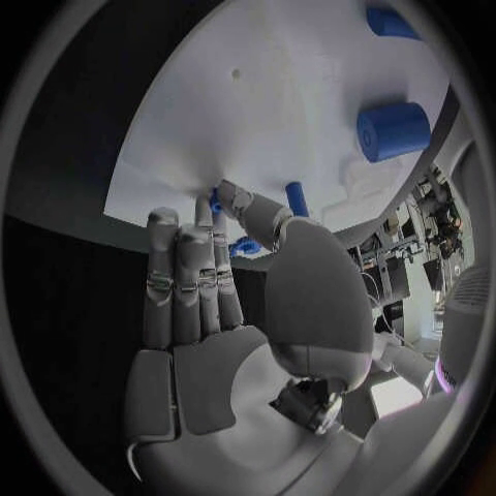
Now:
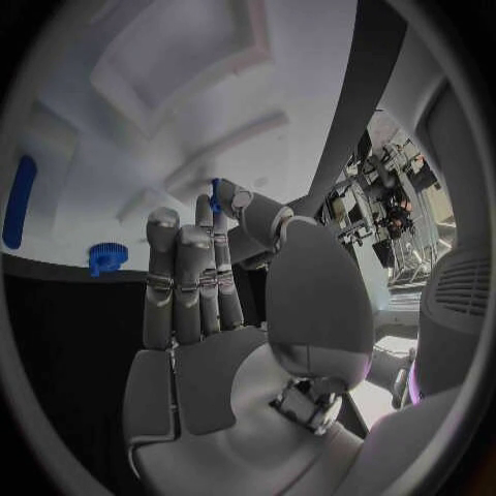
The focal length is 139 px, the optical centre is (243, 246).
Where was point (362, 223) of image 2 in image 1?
[414, 239]
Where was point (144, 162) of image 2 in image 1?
[325, 199]
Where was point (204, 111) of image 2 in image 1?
[358, 187]
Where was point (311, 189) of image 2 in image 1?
[380, 214]
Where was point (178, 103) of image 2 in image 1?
[353, 184]
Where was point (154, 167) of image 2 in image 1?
[327, 202]
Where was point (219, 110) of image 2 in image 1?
[363, 187]
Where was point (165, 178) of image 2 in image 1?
[326, 207]
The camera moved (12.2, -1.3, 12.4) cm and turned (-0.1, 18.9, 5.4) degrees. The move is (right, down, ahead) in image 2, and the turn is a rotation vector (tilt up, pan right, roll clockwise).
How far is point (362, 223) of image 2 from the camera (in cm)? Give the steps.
Match in image 1: (414, 239)
Lens distortion: too large to triangulate
Estimated depth ≈ 91.8 cm
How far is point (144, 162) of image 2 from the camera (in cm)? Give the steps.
Match in image 1: (325, 199)
Lens distortion: too large to triangulate
Estimated depth ≈ 7.9 cm
